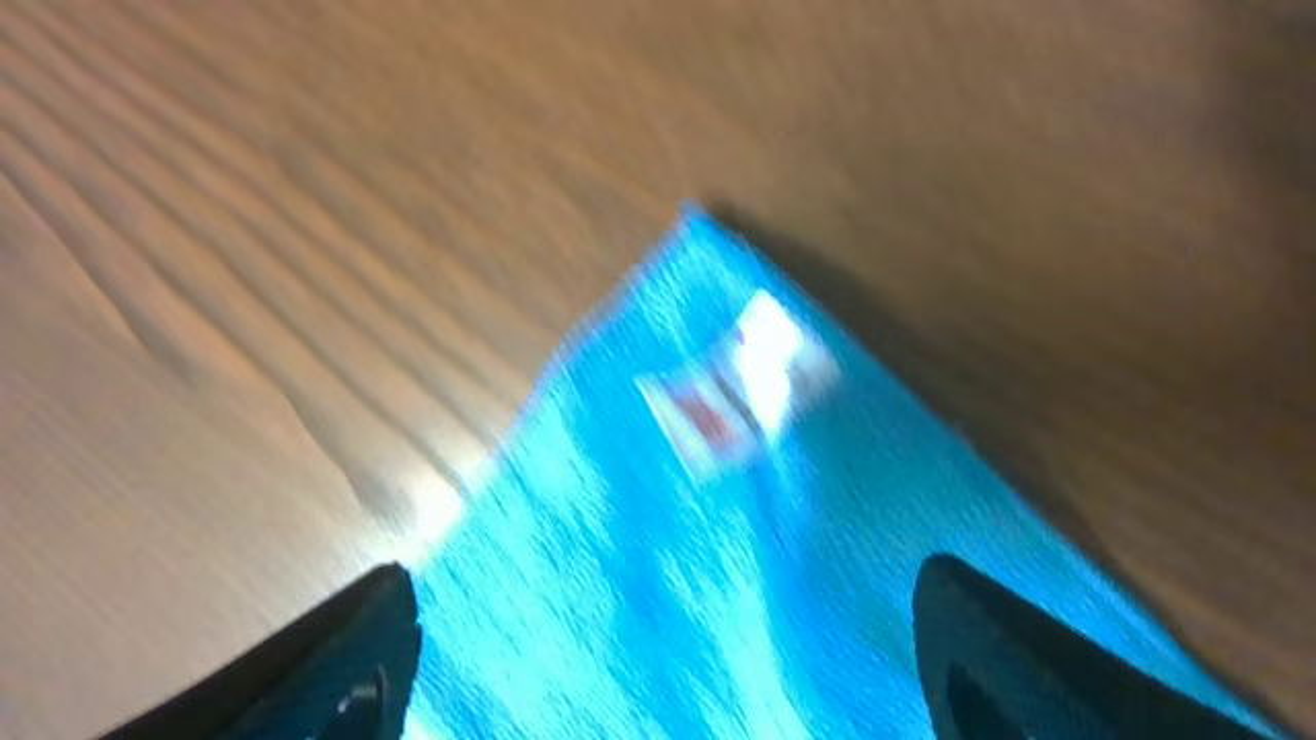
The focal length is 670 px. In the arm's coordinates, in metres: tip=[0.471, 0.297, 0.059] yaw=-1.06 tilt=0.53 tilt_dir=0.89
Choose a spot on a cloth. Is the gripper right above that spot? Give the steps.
Cloth: at (665, 599)
Spot straight below the gripper: (709, 534)
Offset right in the picture ≈ -0.010 m
Offset up in the picture ≈ -0.016 m
Picture right, in the arm's axes = (cos(yaw), sin(yaw)) = (cos(-1.06), sin(-1.06)) = (0.489, -0.872)
Picture up, in the arm's axes = (-sin(yaw), cos(yaw)) = (0.872, 0.489)
Move = offset right × picture right + offset up × picture up = -0.010 × (0.489, -0.872) + (-0.016) × (0.872, 0.489) = (-0.019, 0.001) m
Goal = tip + move = (0.471, 0.297) + (-0.019, 0.001) = (0.452, 0.298) m
Distance to move = √((-0.019)² + 0.001²) = 0.019 m
Lined up (within 0.02 m)? 0.019 < 0.02, so yes
